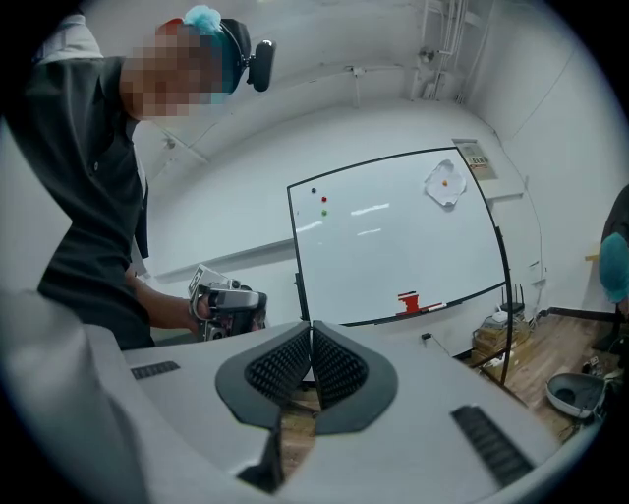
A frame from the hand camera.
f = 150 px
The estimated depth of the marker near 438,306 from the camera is 0.589 metres.
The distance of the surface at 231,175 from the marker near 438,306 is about 2.371 metres.
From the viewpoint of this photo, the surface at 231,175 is 1.661 metres away.
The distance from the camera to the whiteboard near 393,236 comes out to 0.714 metres.
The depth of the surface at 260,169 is 1.538 metres.
